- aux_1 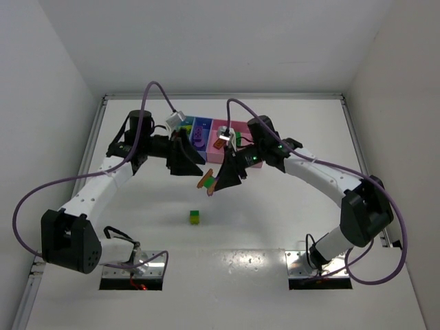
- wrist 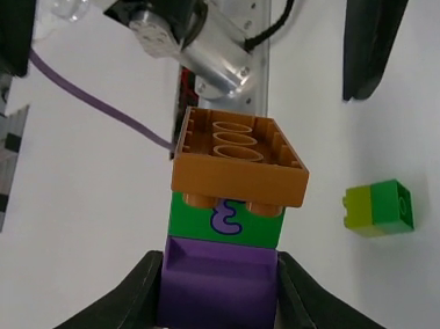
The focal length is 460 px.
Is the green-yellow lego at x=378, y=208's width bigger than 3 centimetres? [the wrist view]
Yes

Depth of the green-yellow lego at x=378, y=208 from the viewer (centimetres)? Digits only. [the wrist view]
32.4

